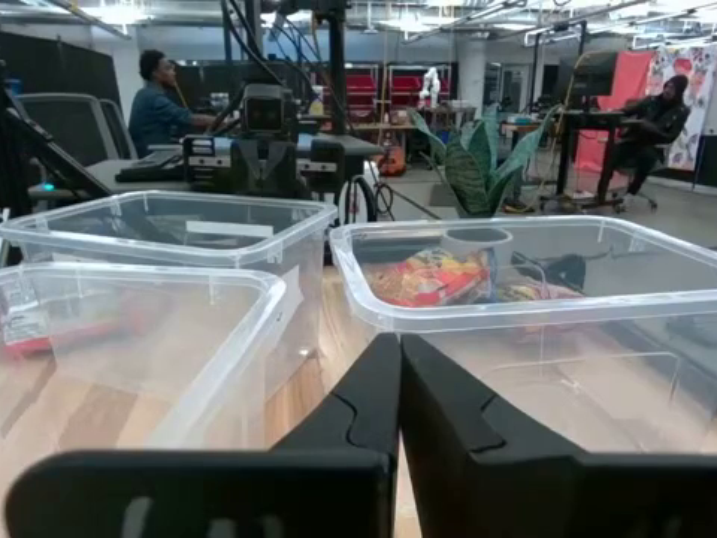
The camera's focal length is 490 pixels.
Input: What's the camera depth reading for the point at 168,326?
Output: Approx. 34.5 cm.
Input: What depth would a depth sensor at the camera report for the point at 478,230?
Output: Approx. 40.7 cm.
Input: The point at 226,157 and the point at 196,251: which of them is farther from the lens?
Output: The point at 226,157.
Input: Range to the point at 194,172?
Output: Approx. 56.7 cm.
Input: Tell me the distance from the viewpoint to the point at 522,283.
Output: Approx. 43.2 cm.
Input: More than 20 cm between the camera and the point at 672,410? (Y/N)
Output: Y.
